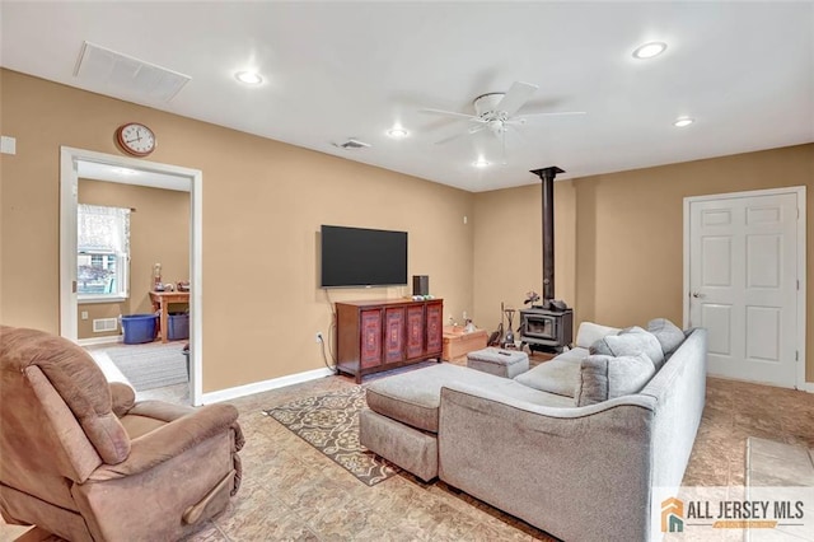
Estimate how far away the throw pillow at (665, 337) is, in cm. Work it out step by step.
Edges: (653, 319), (675, 350)
Physical size: about 28.7 cm
Size in pixels = sqrt((675 - 653)^2 + (350 - 319)^2) = 38 px
Focal length: about 380 px
Depth = focal length * physical size / size in pixels = 380 * 28.7 / 38 = 287.0 cm
